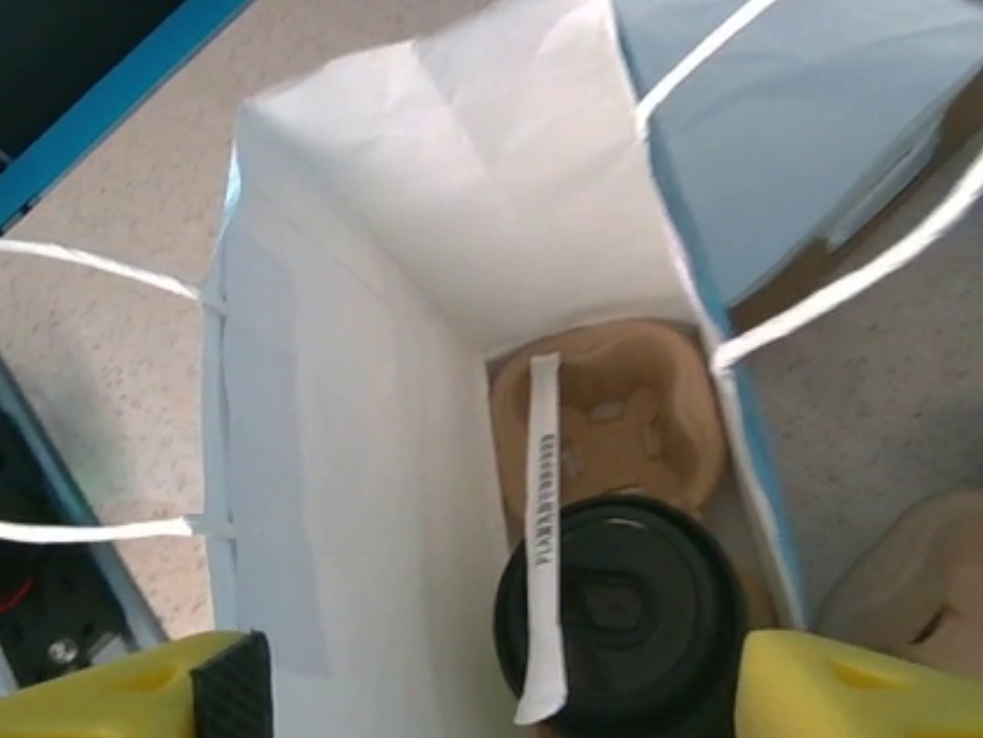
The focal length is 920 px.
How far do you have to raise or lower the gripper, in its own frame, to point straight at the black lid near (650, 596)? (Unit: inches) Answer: down by 5.6 inches
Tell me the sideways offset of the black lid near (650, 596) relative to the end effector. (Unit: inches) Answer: right by 2.1 inches
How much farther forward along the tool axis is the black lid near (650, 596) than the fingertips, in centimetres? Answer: 17.0 centimetres
